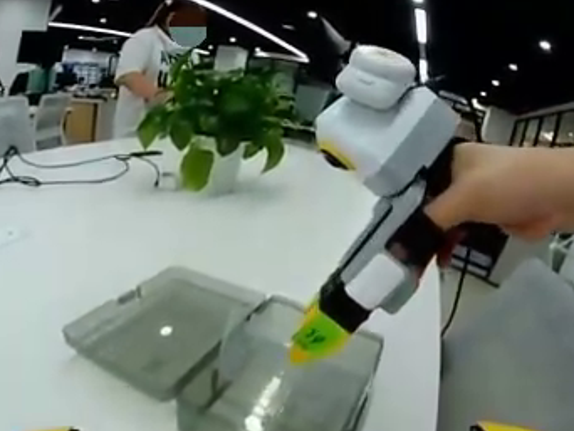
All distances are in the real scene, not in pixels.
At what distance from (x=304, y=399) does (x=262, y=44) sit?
596.1 centimetres

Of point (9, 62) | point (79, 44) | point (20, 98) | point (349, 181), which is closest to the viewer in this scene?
point (20, 98)

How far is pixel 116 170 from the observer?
0.83 meters

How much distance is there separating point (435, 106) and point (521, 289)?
0.27 meters

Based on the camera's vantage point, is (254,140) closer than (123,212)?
No

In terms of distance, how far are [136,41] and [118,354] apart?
163.7 cm

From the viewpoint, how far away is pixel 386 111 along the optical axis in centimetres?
18.6

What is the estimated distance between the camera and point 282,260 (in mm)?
524

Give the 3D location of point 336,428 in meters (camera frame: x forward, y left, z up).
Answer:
(0.241, -0.041, -0.166)

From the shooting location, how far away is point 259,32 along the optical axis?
5242mm

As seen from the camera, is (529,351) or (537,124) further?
(537,124)

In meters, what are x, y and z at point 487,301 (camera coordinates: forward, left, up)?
(0.377, -0.249, -0.095)

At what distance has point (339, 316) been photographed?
0.19 metres

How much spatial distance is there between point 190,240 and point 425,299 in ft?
1.22

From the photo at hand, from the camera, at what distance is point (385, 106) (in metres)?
0.18

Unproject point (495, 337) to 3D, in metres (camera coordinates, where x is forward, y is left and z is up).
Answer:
(0.317, -0.228, -0.122)

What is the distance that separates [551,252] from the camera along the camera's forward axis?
75.12 inches

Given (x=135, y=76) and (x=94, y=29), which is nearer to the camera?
(x=135, y=76)

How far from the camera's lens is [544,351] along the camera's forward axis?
245 mm

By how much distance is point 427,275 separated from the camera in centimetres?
60.1

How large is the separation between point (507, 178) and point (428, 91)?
0.212 feet

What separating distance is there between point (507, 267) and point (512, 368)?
2.97m

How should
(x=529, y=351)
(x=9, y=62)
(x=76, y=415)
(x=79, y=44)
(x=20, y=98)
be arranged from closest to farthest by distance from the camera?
(x=76, y=415), (x=529, y=351), (x=20, y=98), (x=9, y=62), (x=79, y=44)
